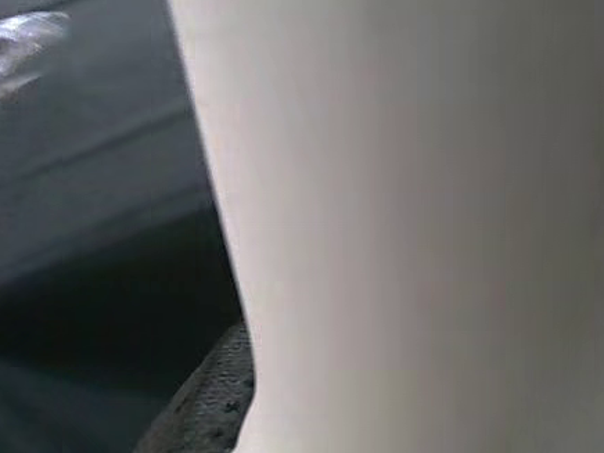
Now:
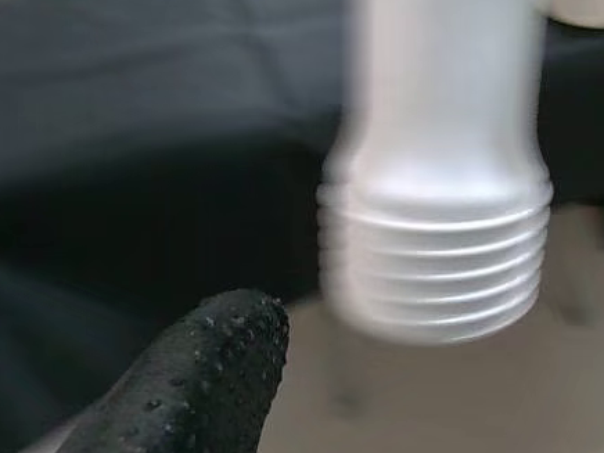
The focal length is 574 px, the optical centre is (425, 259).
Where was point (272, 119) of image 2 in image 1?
hidden
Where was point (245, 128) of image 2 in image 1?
hidden
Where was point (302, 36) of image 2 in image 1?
hidden
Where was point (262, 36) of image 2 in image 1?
hidden
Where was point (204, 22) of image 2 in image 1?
hidden
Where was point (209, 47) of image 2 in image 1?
hidden
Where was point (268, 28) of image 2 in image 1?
hidden
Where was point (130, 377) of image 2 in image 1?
on the gripper
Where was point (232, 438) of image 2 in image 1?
on the gripper
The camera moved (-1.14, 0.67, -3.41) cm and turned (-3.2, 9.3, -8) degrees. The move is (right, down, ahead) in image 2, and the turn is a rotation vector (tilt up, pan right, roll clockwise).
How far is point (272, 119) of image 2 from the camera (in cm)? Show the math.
In image 1: hidden, so can't triangulate
Depth by eye ≈ 26.4 cm
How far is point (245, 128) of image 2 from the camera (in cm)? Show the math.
In image 1: hidden, so can't triangulate
Depth by eye ≈ 26.0 cm
